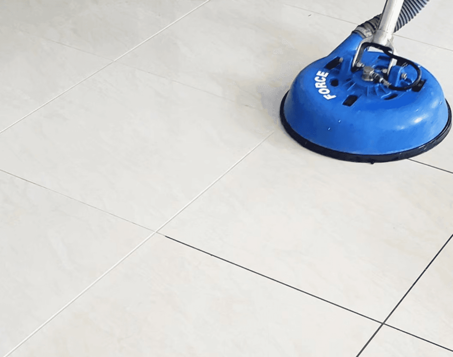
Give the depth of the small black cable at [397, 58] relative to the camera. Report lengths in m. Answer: Estimated at 2.30 m.
